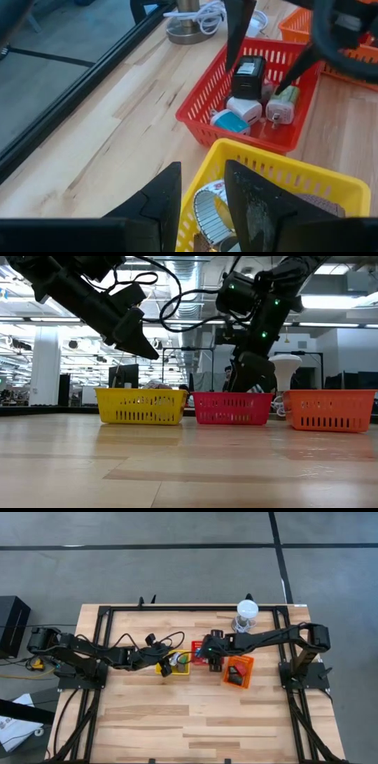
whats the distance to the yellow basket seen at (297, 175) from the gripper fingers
Measured from the fingertips, the yellow basket seen at (297, 175) is 106 mm away.
